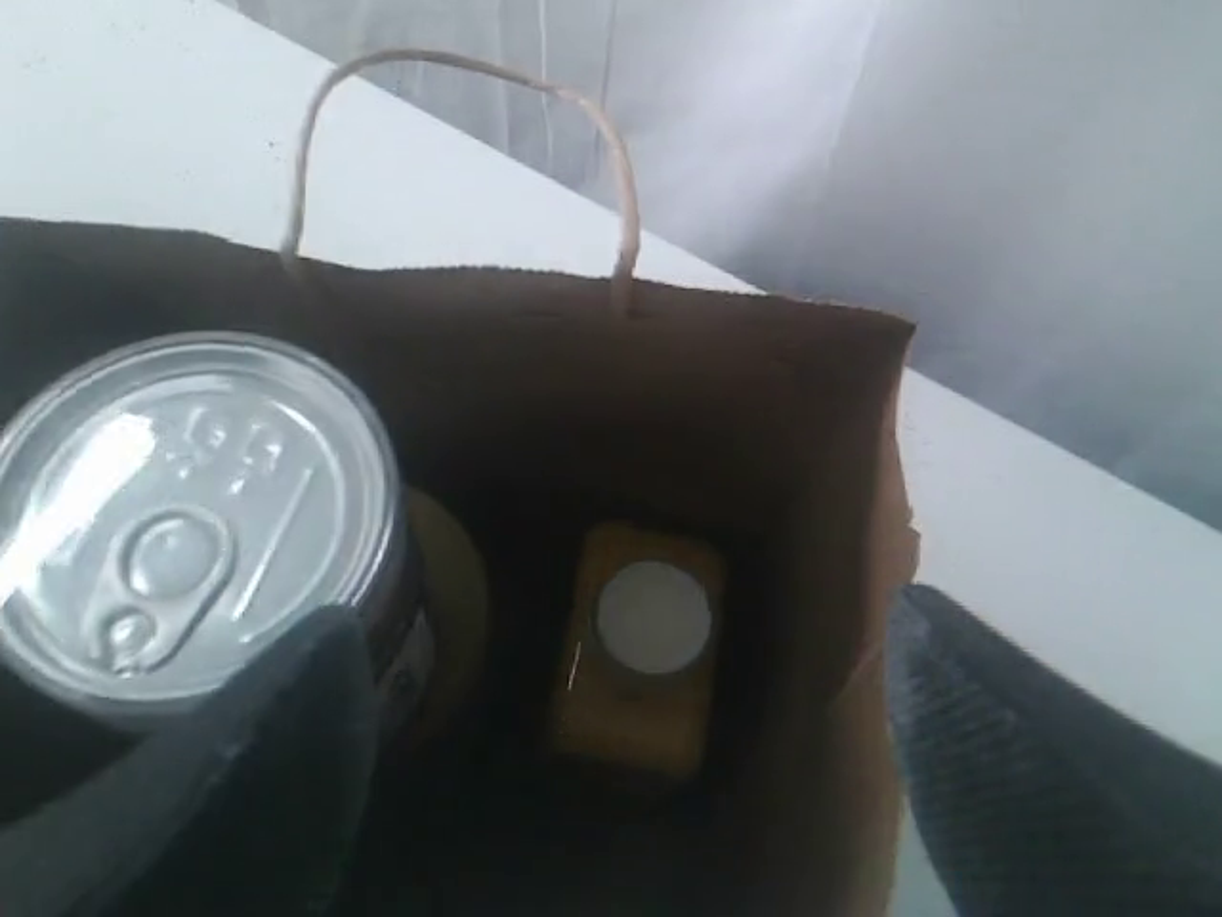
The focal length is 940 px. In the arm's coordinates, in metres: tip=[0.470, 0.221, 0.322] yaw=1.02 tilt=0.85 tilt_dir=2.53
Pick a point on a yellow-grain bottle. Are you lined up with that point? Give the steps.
Yellow-grain bottle: at (621, 717)
Going straight down, the gripper lands at: (540, 855)
Offset right in the image ≈ 0.020 m
Offset up in the image ≈ 0.031 m
Image right, in the arm's axes = (cos(yaw), sin(yaw)) = (cos(1.02), sin(1.02)) = (0.523, 0.852)
Image up, in the arm's axes = (-sin(yaw), cos(yaw)) = (-0.852, 0.523)
Move = offset right × image right + offset up × image up = 0.020 × (0.523, 0.852) + 0.031 × (-0.852, 0.523) = (-0.016, 0.033) m
Goal = tip + move = (0.470, 0.221) + (-0.016, 0.033) = (0.454, 0.254) m
Length of the move = √((-0.016)² + 0.033²) = 0.037 m
Lined up (within 0.02 m)? 0.037 ≥ 0.02, so no
